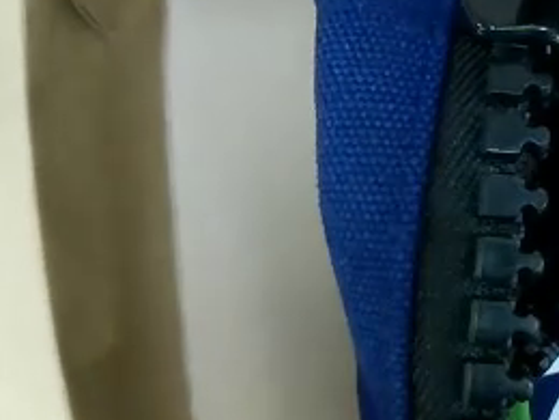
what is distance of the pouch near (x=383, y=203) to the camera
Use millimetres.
100 mm
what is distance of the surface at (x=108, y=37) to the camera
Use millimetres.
212 mm
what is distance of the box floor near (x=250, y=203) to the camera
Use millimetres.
261 mm
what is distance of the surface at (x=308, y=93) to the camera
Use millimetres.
248 mm
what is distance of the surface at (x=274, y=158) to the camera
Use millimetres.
255 mm
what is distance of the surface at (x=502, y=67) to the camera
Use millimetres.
94 mm
